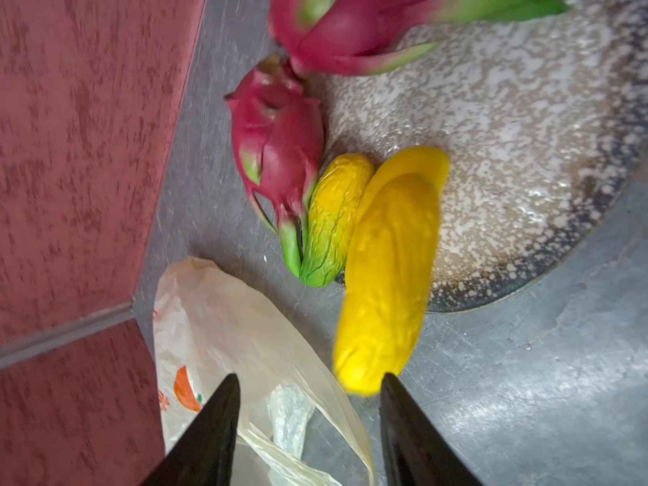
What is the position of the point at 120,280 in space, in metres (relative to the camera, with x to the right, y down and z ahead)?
(-0.583, 0.099, 0.741)

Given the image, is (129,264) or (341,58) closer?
(341,58)

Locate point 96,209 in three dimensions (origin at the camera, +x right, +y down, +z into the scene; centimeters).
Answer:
(-45.5, -6.2, 51.1)

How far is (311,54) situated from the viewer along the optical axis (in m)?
0.184

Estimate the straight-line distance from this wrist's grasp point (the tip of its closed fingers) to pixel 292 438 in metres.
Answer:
0.324

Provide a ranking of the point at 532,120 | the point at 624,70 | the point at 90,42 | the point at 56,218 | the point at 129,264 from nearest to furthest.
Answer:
1. the point at 624,70
2. the point at 532,120
3. the point at 90,42
4. the point at 56,218
5. the point at 129,264

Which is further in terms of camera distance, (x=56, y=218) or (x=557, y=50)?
(x=56, y=218)

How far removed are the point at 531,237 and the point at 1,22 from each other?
530 millimetres

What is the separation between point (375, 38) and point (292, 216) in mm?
142

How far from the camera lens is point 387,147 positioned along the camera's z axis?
0.236m

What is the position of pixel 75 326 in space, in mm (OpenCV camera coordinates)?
(-722, 226, 745)

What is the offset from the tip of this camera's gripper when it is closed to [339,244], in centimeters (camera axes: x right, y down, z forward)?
(1.9, -4.8, 13.9)

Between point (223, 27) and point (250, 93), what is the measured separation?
0.686ft

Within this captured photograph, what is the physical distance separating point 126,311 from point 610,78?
1.085m

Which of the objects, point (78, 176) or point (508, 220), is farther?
point (78, 176)

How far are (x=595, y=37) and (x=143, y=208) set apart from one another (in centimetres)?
71.1

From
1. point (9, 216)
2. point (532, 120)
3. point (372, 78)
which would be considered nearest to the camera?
point (532, 120)

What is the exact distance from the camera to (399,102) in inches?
8.78

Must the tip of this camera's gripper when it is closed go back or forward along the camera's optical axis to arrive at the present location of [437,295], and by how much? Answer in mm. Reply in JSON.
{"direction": "forward", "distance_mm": 134}

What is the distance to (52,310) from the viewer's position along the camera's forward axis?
2.136 ft

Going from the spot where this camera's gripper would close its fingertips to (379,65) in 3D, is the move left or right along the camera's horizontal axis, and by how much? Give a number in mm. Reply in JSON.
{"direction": "right", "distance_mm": 41}

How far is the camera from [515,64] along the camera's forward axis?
0.583 feet

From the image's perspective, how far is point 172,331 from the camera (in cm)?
36.4

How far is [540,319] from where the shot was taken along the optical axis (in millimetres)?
207

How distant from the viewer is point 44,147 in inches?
14.58

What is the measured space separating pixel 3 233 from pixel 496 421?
0.727m

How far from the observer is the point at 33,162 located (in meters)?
0.376
